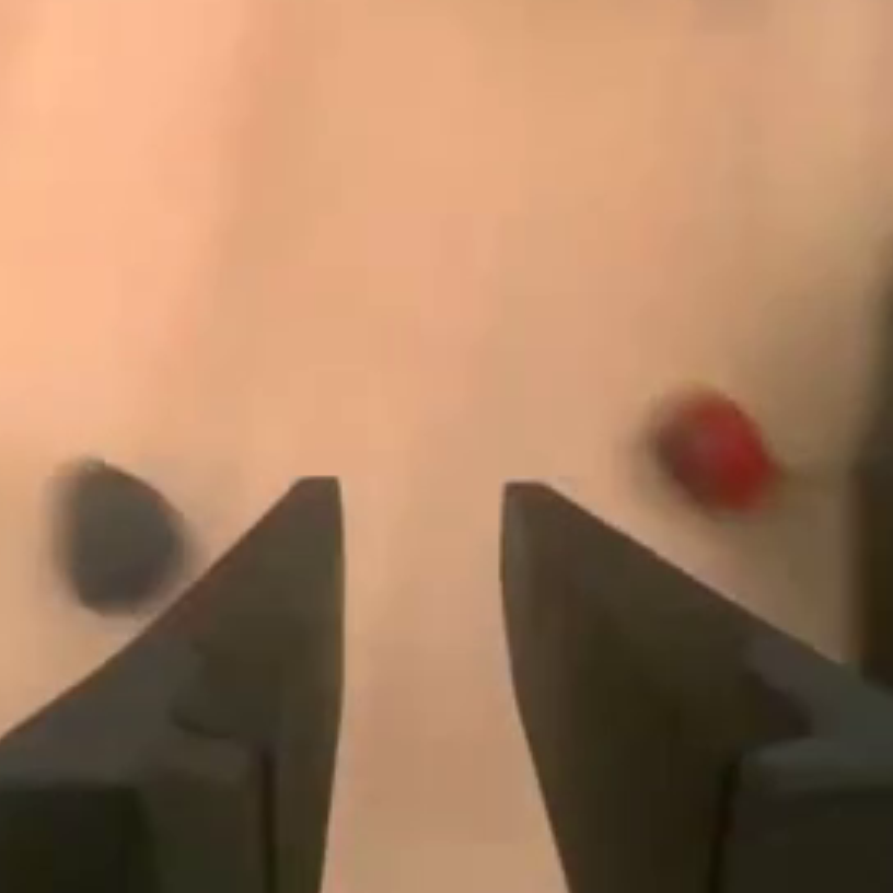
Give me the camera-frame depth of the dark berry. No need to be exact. 20 cm or so.
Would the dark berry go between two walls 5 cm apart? Yes
